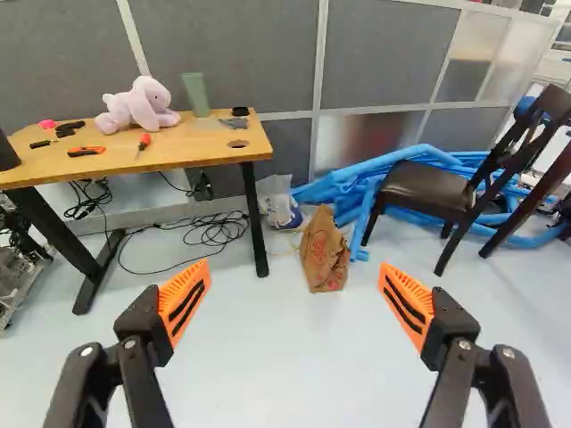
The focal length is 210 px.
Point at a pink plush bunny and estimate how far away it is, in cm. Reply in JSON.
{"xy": [141, 106], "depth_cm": 78.6}
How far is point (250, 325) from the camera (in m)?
0.970
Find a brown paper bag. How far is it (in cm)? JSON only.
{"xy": [324, 251], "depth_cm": 107.0}
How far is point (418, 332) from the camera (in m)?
0.124
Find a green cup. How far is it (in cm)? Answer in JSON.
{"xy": [193, 80], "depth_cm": 90.4}
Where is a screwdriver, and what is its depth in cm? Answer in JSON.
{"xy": [145, 138], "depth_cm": 74.2}
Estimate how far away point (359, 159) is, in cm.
160.5
